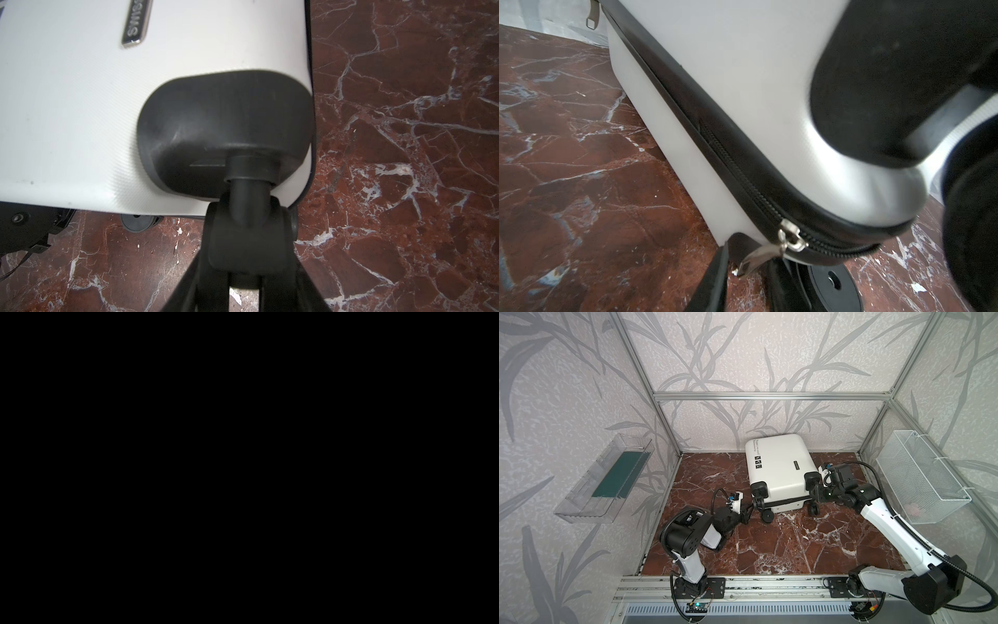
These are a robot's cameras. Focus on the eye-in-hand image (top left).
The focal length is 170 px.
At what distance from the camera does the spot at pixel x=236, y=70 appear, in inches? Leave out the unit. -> 2.9
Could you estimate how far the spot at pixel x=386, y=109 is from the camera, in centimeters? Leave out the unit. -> 29.0
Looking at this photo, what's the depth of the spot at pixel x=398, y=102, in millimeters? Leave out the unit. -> 289
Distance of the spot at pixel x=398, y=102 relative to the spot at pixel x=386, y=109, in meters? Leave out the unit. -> 0.022
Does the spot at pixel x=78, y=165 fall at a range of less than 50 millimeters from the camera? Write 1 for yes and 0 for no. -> 0
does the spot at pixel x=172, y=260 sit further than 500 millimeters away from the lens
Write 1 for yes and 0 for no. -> 0
